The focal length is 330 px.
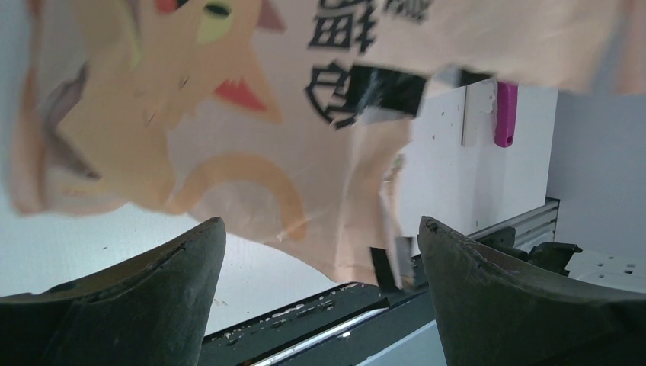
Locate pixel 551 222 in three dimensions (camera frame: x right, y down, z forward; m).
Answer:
(0.522, 0.087, 0.746)

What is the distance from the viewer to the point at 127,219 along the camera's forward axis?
0.259 metres

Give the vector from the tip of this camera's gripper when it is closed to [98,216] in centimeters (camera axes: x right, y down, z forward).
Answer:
(-17.1, 0.7, 9.9)

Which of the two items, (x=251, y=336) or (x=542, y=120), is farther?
(x=542, y=120)

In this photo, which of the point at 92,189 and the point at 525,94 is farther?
the point at 525,94

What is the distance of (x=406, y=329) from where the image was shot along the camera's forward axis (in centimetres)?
48.9

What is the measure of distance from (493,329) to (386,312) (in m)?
0.402

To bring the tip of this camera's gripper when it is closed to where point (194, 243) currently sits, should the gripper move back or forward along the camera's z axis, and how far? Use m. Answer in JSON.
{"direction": "back", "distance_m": 0.035}

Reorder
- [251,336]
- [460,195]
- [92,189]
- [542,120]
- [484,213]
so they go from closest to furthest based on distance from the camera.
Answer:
[92,189] < [251,336] < [460,195] < [484,213] < [542,120]

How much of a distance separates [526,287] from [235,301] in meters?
0.303

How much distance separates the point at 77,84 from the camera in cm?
21.4

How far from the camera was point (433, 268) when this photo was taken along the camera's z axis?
0.421ft

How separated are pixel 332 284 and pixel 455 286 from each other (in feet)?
0.999

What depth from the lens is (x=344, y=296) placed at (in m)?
0.410

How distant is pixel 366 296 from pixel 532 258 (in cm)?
26.1

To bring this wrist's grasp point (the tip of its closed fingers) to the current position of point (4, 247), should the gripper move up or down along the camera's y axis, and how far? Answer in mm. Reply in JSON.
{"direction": "down", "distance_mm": 25}

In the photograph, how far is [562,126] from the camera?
0.716 metres

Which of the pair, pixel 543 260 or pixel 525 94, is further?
pixel 525 94

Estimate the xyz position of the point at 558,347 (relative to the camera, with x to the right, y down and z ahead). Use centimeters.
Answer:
(4.4, 3.1, 6.1)

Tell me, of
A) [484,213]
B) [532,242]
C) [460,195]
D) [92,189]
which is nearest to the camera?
[92,189]

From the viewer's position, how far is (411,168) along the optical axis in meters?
0.445

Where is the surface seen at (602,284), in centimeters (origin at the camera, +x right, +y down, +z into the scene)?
(33.3, 12.0, 38.9)

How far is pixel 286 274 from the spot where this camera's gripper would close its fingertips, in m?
0.224

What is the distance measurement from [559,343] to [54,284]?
306 millimetres

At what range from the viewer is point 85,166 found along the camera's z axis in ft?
0.746

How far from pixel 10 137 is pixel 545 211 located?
0.866m

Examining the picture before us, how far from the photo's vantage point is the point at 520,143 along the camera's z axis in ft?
1.989
